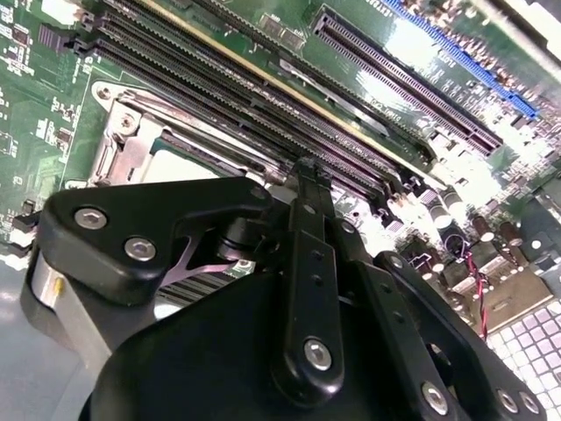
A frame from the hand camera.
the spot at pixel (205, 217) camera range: 9.4 cm
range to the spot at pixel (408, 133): 14.6 cm
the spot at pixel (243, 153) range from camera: 15.4 cm
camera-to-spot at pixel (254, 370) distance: 6.2 cm
